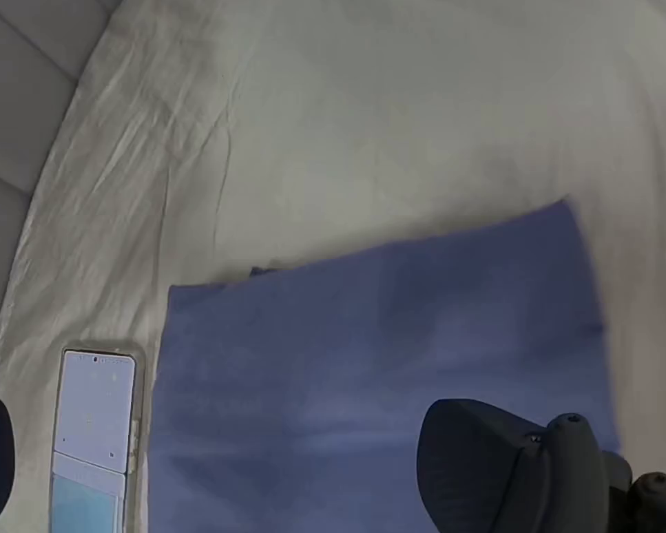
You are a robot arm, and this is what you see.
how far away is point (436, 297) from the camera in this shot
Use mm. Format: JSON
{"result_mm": 210}
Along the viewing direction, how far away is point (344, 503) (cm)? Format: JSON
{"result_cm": 19.0}
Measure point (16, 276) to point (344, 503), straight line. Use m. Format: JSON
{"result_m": 0.371}
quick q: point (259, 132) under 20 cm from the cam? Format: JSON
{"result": false}
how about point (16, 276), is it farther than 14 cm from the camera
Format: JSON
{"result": true}
